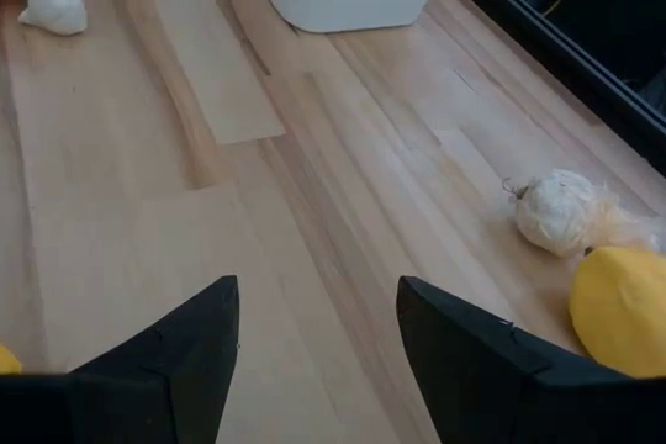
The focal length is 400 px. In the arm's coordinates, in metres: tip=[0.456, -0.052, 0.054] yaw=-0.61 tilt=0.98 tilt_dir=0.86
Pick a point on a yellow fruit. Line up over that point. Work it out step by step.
Yellow fruit: at (622, 301)
Spot straight below the gripper: (288, 360)
Gap right in the picture: about 0.136 m
Gap up in the picture: about 0.022 m
Picture right, in the arm's axes = (cos(yaw), sin(yaw)) = (cos(-0.61), sin(-0.61)) = (0.820, -0.573)
Picture up, in the arm's axes = (-sin(yaw), cos(yaw)) = (0.573, 0.820)
Move = gap right * picture right + gap up * picture up = 0.136 * (0.820, -0.573) + 0.022 * (0.573, 0.820) = (0.124, -0.060) m
Goal = tip + move = (0.456, -0.052) + (0.124, -0.060) = (0.580, -0.112) m
Distance to move = sqrt(0.124^2 + (-0.060)^2) = 0.138 m
Already lined up (within 0.02 m)? 0.138 >= 0.02, so no
